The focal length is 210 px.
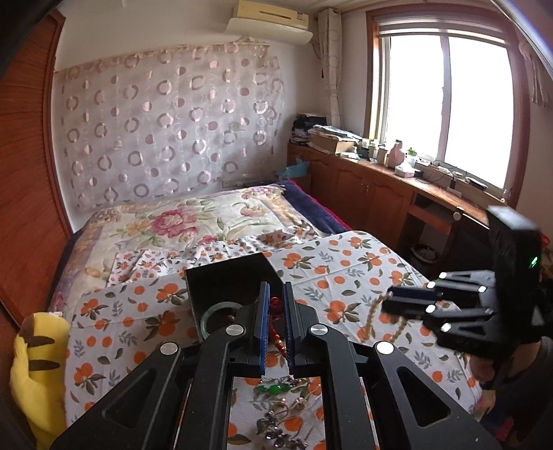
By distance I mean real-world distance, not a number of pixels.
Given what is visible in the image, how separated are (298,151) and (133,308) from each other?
2.131 meters

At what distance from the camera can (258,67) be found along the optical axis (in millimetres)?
1618

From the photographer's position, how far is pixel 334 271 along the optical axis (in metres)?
0.389

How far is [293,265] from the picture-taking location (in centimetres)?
40.1

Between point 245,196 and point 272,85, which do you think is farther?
point 272,85

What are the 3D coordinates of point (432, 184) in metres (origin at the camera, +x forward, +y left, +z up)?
(1.224, -1.157, 0.379)

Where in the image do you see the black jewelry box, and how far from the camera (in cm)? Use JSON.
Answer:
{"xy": [228, 277], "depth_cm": 32.4}

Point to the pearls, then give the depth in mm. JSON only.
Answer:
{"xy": [372, 313], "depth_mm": 301}

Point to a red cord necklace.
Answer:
(280, 343)

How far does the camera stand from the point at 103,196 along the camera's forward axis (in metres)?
1.529

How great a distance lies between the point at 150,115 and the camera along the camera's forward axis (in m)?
1.432

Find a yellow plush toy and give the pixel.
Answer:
(35,367)

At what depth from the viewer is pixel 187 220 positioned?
3.555 ft

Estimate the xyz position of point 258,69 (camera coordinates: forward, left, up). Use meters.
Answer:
(1.628, 0.179, 1.648)

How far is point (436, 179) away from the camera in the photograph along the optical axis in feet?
4.050

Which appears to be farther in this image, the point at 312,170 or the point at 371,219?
the point at 312,170

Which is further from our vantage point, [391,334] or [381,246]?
[381,246]

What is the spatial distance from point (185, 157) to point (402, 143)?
6.248ft

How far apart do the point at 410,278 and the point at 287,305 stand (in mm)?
389

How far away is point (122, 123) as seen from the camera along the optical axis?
1.324m

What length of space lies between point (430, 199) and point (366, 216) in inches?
21.12
